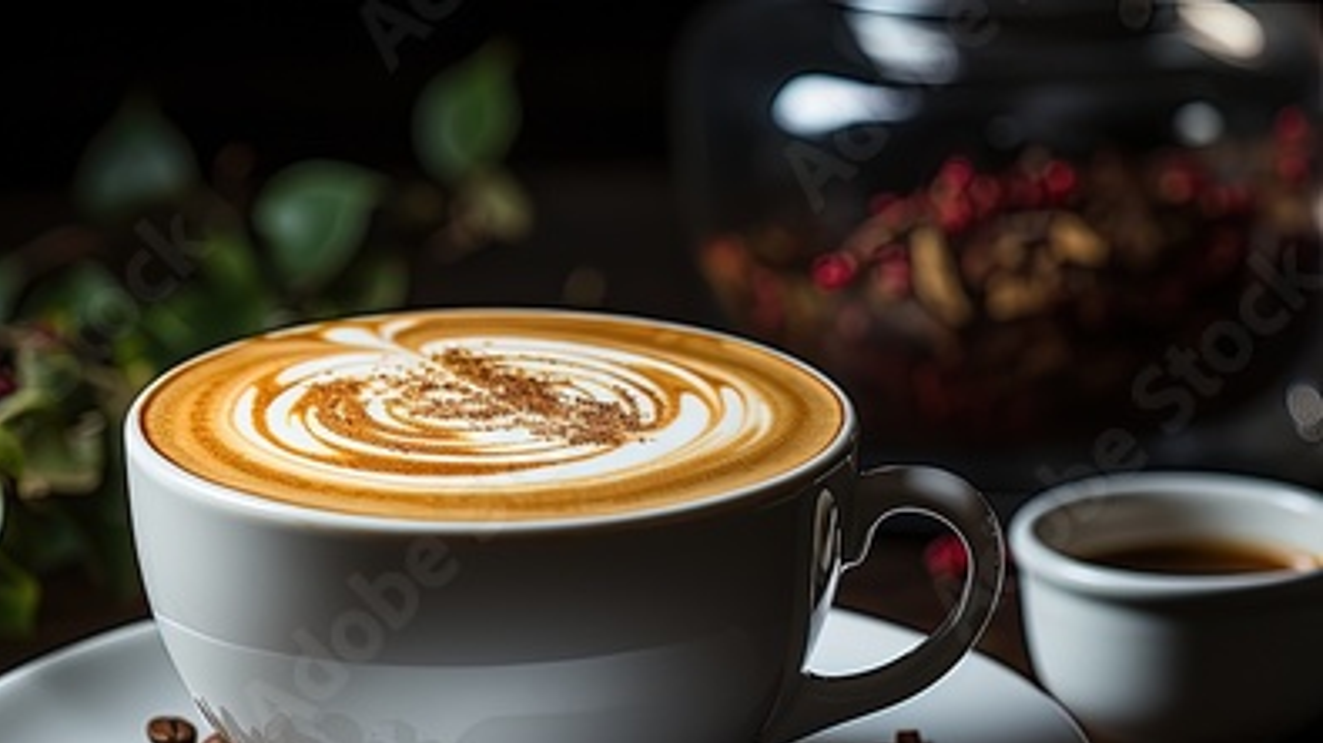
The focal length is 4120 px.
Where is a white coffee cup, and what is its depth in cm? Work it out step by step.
Location: (520, 604)
Edges: (159, 617), (996, 590)
Span in the image = √((996 − 159)² + (617 − 590)²) = 837 px
True span ≈ 10.7 cm
Distance from the camera = focal length × true span ÷ span in the image = 4120 × 10.7 ÷ 837 = 52.7 cm
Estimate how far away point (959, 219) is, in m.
0.728
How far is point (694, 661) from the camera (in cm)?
52.8
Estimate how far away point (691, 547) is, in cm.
52.0
